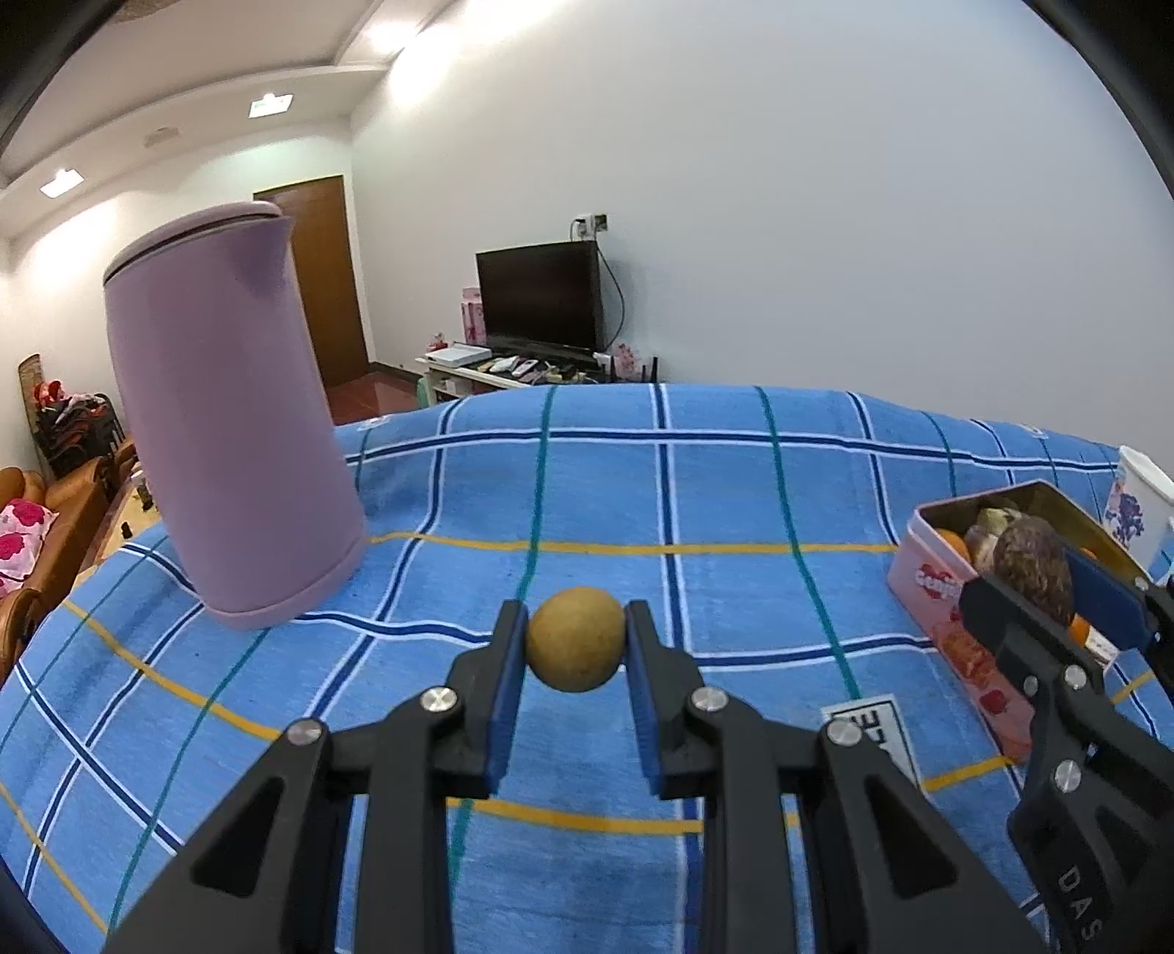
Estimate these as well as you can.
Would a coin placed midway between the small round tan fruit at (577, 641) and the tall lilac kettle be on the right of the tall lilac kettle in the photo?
yes

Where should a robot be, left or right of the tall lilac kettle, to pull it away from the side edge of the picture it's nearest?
right

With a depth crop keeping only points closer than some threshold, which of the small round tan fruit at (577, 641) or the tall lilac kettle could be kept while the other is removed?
the small round tan fruit

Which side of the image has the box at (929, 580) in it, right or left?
right

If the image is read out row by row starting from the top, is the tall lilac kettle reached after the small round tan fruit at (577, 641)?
no

